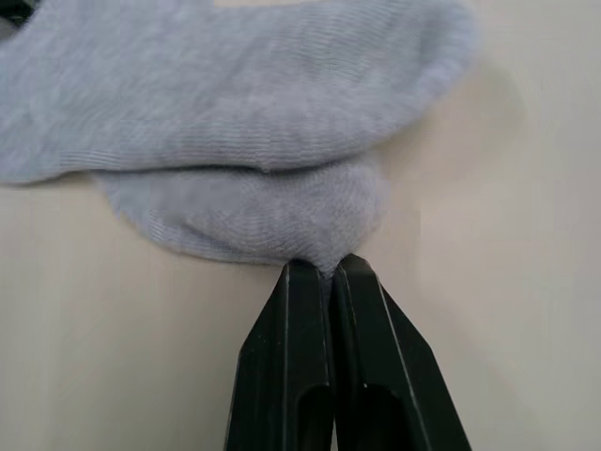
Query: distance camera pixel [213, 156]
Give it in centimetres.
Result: 10.9 centimetres
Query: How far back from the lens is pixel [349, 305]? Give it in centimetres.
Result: 6.9 centimetres
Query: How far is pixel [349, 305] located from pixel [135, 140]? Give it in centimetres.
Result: 9.8 centimetres
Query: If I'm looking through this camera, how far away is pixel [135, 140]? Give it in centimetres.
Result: 12.6 centimetres
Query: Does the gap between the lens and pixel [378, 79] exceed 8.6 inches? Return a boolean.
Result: False
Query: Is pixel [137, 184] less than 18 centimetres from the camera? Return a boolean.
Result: True
